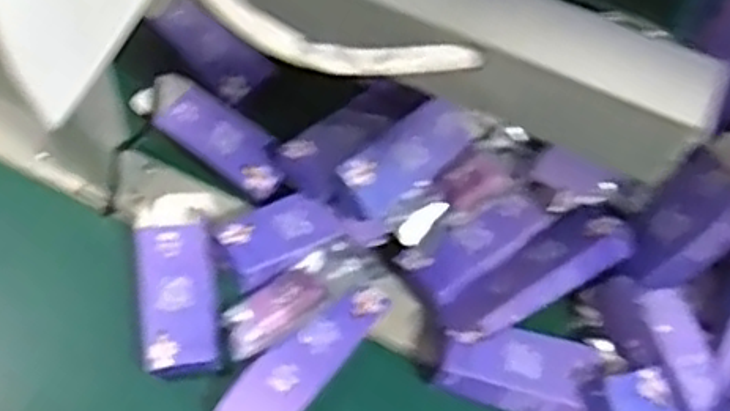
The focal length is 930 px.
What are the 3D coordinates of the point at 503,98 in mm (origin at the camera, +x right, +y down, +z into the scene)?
(101, -81, 725)

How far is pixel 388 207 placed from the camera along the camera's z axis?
0.714 m

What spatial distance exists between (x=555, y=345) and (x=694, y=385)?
0.091m

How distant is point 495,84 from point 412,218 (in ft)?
0.387

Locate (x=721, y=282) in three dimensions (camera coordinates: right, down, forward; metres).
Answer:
(0.251, 0.055, 0.717)

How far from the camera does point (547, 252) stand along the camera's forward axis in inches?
27.68

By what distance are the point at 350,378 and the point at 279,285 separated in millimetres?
141

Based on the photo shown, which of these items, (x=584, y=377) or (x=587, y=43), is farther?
(x=584, y=377)

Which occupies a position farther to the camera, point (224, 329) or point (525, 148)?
point (525, 148)

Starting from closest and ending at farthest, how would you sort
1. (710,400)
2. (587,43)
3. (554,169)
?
1. (587,43)
2. (710,400)
3. (554,169)

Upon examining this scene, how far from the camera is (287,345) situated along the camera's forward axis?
667 millimetres

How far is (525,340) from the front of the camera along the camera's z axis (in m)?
0.697

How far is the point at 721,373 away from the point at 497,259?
16.5 centimetres

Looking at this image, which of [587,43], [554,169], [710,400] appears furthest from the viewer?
[554,169]

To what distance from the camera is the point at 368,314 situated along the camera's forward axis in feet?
2.260

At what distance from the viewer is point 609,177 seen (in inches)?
29.26

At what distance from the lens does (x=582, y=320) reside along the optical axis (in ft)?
2.419

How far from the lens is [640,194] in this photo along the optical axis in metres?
0.747

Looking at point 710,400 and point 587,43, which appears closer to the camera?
point 587,43

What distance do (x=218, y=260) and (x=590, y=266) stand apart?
27.1cm

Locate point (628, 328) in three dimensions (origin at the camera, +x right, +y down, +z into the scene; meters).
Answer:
(0.182, 0.087, 0.695)

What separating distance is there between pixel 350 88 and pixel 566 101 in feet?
0.570

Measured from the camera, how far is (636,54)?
49.5 centimetres
